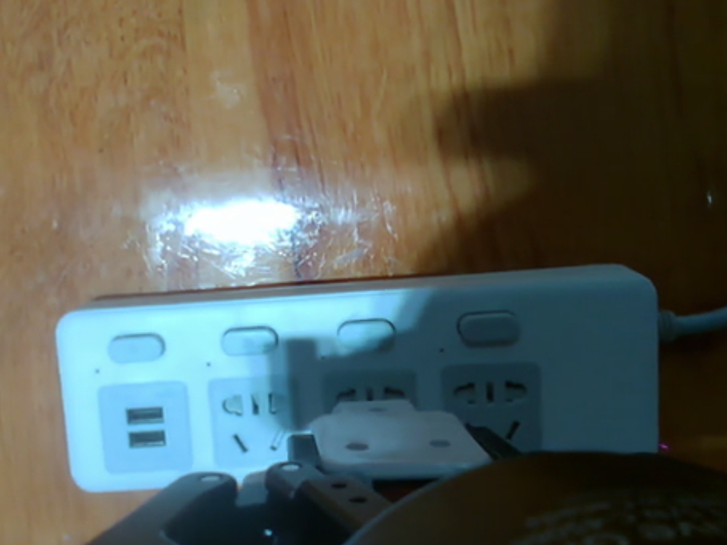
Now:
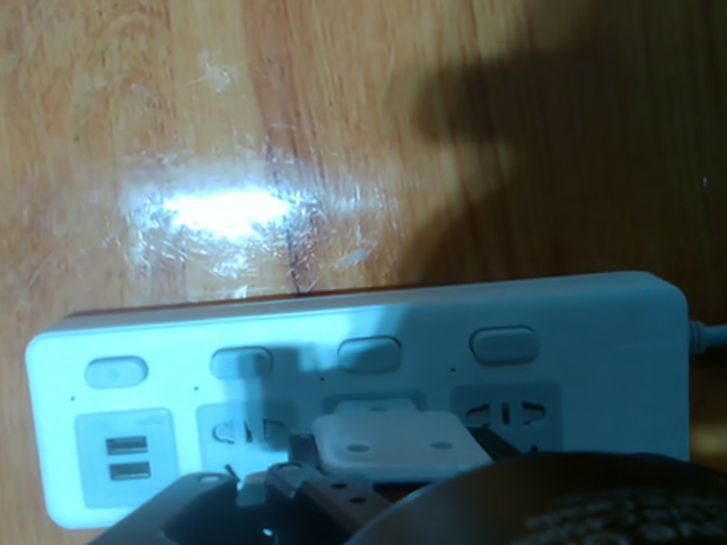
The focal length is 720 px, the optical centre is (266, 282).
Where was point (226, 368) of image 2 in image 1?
[235, 345]
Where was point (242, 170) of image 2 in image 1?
[249, 176]
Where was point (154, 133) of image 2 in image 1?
[170, 144]
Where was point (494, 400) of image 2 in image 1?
[479, 379]
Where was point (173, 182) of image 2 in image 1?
[187, 189]
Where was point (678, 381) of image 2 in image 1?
[647, 362]
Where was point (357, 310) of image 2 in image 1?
[355, 296]
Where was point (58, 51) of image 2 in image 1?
[85, 72]
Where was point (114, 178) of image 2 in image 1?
[134, 185]
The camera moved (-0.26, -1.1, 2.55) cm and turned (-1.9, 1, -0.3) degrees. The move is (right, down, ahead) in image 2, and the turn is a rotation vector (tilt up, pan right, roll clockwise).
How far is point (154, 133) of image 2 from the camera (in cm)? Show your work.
In image 1: (170, 144)
Lens distortion: small
With the camera's turn undone = (170, 144) rotated by (1.9, -1, 0.3) degrees = (157, 118)
Disparity in y = 118 - 133 = -15 px
Pixels from centre = 118 - 282 = -164 px
Depth = (focal length · move down - pixels from centre · move ahead) / disparity = (720 · (-1.1) - (-164) · 2.55) / (-15) = (-792 - (-418.2)) / (-15) = -373.8 / (-15) = 24.9 cm
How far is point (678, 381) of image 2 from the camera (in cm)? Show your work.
In image 1: (647, 362)
Lens distortion: small
With the camera's turn undone = (647, 362) rotated by (1.9, -1, 0.3) degrees = (630, 339)
Disparity in x = 630 - 678 = -48 px
Pixels from centre = 630 - 266 = 364 px
Depth = (focal length · move right - pixels from centre · move ahead) / disparity = (720 · (-0.26) - 364 · 2.55) / (-48) = (-187.2 - 928.2) / (-48) = -1115.4 / (-48) = 23.2 cm
